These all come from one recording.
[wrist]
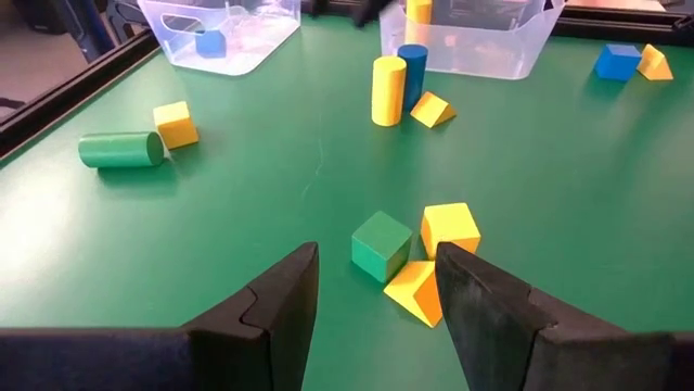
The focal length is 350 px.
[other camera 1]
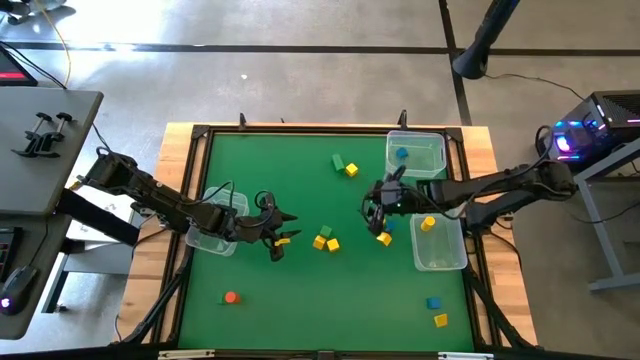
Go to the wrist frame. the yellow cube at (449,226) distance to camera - 23.2 centimetres.
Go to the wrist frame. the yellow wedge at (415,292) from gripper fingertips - 11.5 centimetres.
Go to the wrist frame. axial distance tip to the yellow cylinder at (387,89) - 24.6 centimetres.
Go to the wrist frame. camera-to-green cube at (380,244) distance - 22.4 centimetres.
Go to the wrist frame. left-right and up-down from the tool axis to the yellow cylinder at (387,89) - Right 2.5 centimetres and up 3.9 centimetres.
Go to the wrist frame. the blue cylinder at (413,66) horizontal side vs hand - Right.
